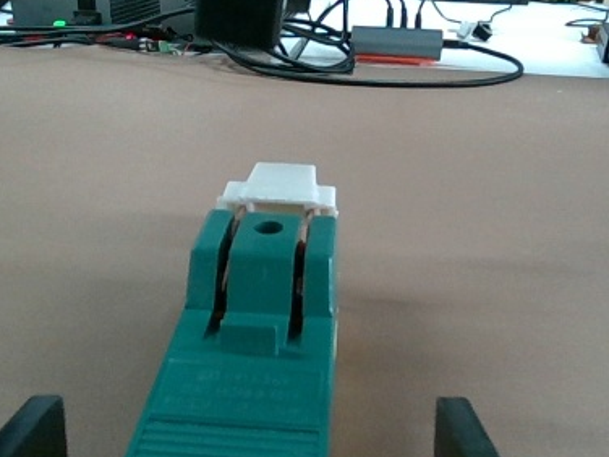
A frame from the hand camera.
farther from camera (the point at (151,136) vs the point at (374,316)) - The point at (151,136)
farther from camera (the point at (494,370) vs the point at (253,112)) - The point at (253,112)
farther from camera (the point at (392,284) vs the point at (185,166)) - The point at (185,166)
d(the point at (86,159), the point at (185,166)) - 6.0cm
spatial distance the point at (392,284) to the point at (253,112) - 24.1cm
